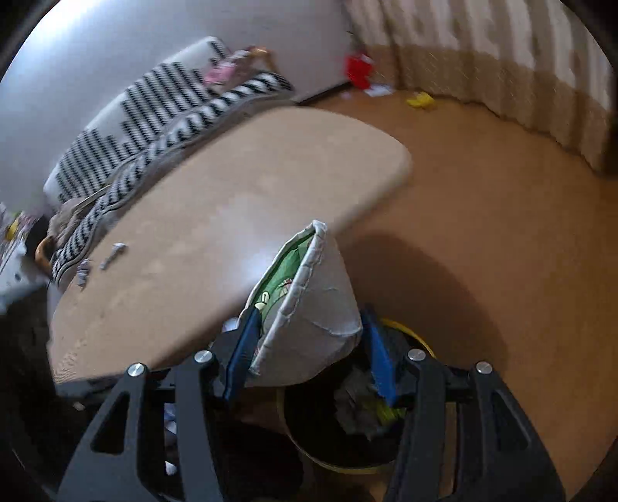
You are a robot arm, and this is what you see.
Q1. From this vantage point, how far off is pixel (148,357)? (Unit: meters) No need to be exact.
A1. 0.21 m

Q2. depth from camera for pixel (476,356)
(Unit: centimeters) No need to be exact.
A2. 45 cm

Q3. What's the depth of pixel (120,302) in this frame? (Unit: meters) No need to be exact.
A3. 0.30 m

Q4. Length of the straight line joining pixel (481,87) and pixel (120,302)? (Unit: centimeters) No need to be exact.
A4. 197 cm

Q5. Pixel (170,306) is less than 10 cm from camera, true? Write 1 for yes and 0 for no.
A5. 0

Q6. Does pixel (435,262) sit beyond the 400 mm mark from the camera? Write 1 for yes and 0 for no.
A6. 1

